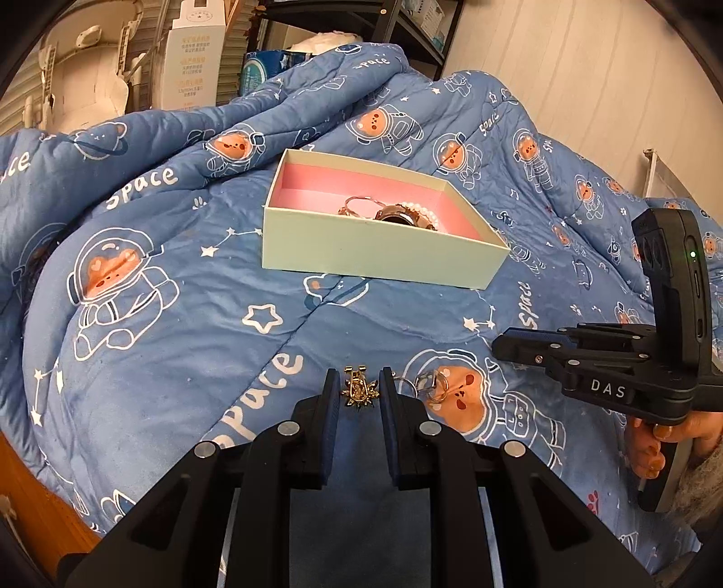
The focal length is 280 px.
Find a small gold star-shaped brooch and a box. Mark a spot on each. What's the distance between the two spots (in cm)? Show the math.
Small gold star-shaped brooch: pixel (360, 391), depth ≈ 11.9 cm
Box: pixel (305, 233), depth ≈ 17.4 cm
Gap in the image plane ≈ 9.2 cm
Depth gap = 17.4 − 11.9 = 5.5 cm
Straight-line distance = √(gap in the image plane² + depth gap²) = √(9.2² + 5.5²) = 10.7 cm
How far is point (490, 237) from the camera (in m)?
0.234
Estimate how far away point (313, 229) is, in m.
0.174
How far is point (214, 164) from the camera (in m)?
0.230
